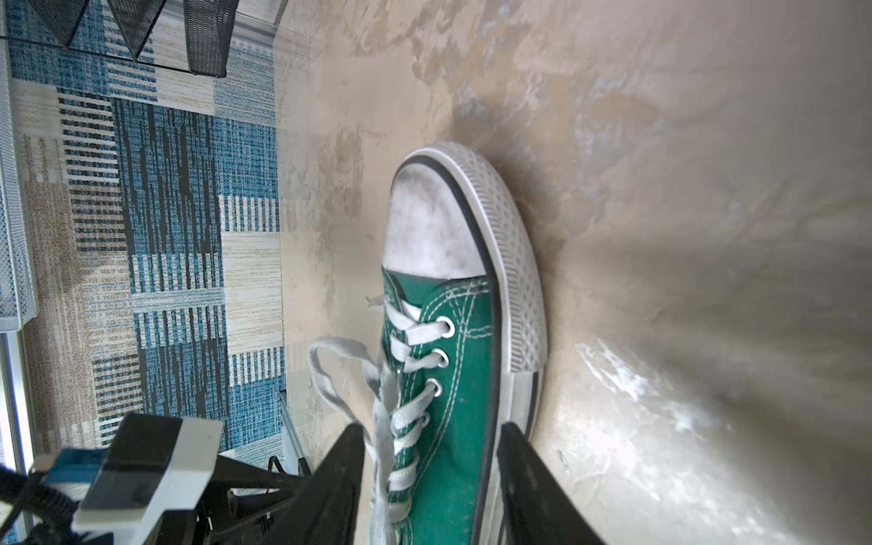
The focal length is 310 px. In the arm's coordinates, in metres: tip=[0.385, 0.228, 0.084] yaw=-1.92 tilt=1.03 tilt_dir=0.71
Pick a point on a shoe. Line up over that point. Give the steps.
Shoe: pixel (455, 375)
Where the gripper would land: (535, 398)
Error right in the picture ≈ -0.028 m
Error up in the picture ≈ 0.005 m
Picture right, in the arm's axes = (cos(yaw), sin(yaw)) = (cos(-1.92), sin(-1.92)) = (-0.342, -0.940)
Picture up, in the arm's axes = (-sin(yaw), cos(yaw)) = (0.940, -0.342)
Move = error right × picture right + error up × picture up = -0.028 × (-0.342, -0.940) + 0.005 × (0.940, -0.342) = (0.014, 0.025) m
Target = tip + move = (0.385, 0.228) + (0.014, 0.025) = (0.399, 0.253) m
Distance to move = √(0.014² + 0.025²) = 0.029 m
Already lined up (within 0.02 m)? 0.029 ≥ 0.02, so no
